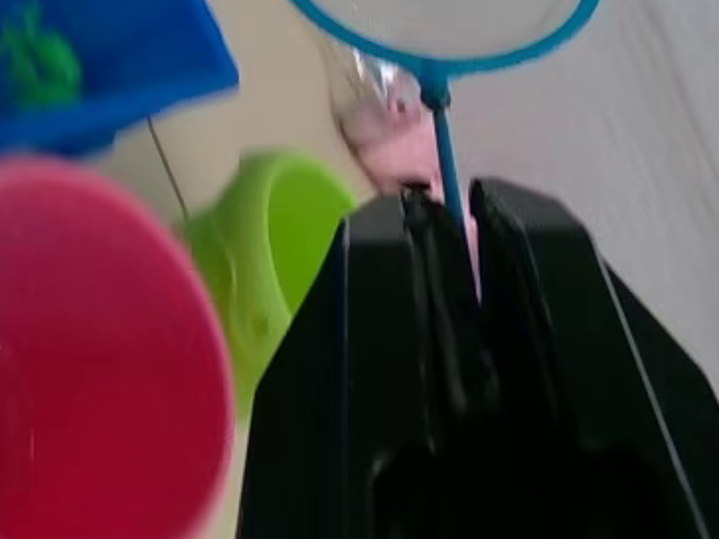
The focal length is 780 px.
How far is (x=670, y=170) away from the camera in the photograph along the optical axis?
65.5 cm

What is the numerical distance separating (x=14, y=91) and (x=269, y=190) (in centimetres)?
10.9

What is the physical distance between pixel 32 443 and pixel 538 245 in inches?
8.22

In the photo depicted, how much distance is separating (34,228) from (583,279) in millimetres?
176

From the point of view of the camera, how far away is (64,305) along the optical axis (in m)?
0.231

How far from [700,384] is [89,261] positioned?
0.626ft

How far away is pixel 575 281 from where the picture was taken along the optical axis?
67 mm

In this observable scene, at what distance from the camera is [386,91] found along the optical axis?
1.882 ft

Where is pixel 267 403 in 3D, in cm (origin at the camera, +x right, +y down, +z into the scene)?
(-0.8, 1.1, 6.4)

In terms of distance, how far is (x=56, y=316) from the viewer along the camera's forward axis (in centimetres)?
23.4

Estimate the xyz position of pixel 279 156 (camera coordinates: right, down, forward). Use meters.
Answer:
(-0.033, -0.046, 0.313)

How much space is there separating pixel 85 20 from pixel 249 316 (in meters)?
0.154

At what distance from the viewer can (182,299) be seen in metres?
0.231

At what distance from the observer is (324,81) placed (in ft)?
1.964

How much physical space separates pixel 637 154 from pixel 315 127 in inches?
11.34

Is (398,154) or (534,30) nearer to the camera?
(534,30)

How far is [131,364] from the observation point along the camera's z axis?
0.779 feet

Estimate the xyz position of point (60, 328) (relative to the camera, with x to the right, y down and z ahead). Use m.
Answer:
(-0.091, 0.018, 0.236)

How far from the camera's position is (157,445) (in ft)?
0.745
